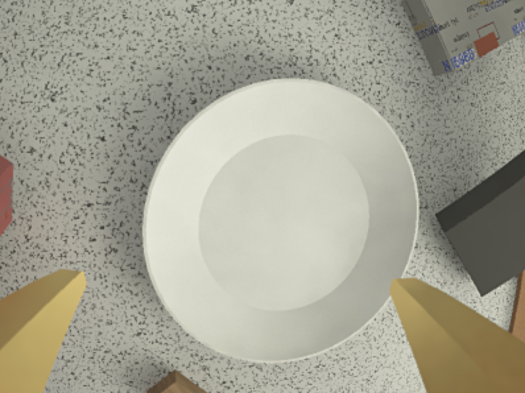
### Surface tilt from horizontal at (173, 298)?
Approximately 33°

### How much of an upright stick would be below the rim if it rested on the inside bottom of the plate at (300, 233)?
Approximately 1.3cm

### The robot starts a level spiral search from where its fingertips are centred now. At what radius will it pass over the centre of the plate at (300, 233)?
Approximately 4.0cm

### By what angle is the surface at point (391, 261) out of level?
Approximately 29°

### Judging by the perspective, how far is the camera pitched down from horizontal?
Approximately 73°

